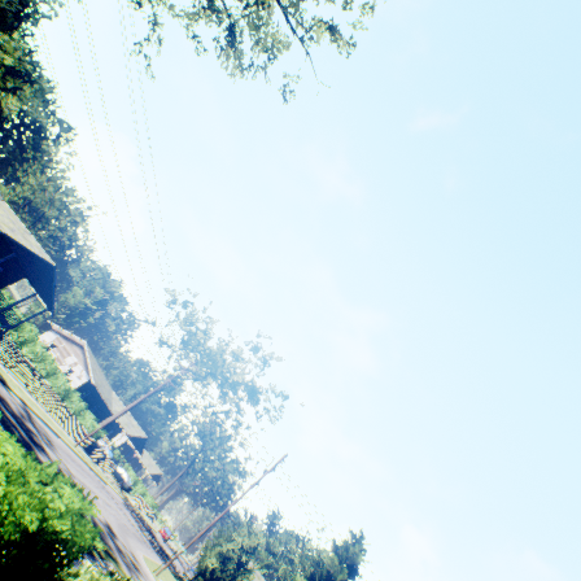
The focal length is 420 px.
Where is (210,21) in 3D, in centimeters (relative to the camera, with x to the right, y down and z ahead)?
(-442, -1468, 2351)

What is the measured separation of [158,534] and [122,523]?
43.0m

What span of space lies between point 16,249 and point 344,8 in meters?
29.4

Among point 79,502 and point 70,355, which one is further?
point 70,355

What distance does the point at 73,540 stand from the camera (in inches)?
217

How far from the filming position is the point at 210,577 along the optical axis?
2726 cm

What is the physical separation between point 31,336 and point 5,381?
26053 millimetres

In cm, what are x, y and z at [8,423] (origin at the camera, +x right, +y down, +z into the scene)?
(-1093, 519, 1546)

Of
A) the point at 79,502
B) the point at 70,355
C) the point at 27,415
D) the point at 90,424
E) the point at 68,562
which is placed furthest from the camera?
the point at 70,355

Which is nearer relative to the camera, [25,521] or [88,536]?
[25,521]

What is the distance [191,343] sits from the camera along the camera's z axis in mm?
50838

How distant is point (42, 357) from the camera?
4226 cm

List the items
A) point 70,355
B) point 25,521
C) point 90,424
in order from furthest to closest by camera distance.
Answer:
1. point 70,355
2. point 90,424
3. point 25,521

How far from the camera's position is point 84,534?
5.88 metres

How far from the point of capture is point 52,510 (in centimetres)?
497

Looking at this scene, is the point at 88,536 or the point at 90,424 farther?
the point at 90,424

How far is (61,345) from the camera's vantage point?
2191 inches

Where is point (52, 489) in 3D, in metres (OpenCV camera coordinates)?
(-3.28, 2.75, 5.46)

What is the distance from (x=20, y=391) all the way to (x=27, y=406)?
3.71 ft

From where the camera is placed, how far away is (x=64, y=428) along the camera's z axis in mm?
32999

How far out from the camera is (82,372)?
53582 millimetres

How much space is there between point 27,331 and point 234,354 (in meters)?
22.1

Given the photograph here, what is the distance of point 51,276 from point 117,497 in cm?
2188
